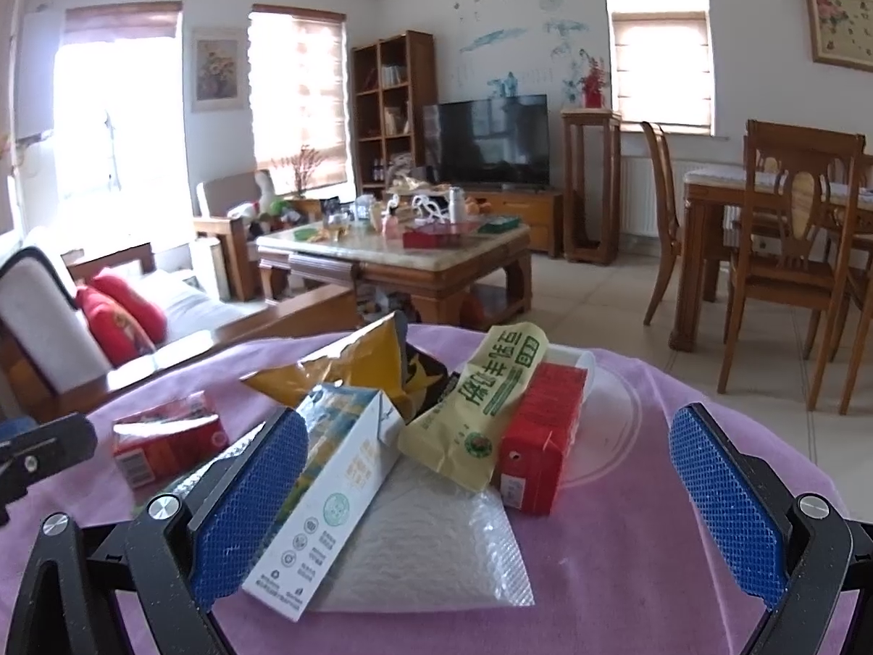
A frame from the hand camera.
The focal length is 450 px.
the bubble mailer near (x=430, y=553) distance from the cream wrapper near (x=481, y=409) ... 8.6 centimetres
the red carton near (x=542, y=445)_width ... 3.5 centimetres
the red carton near (x=542, y=445) / the milk carton near (x=329, y=503) distance ... 10.8 centimetres
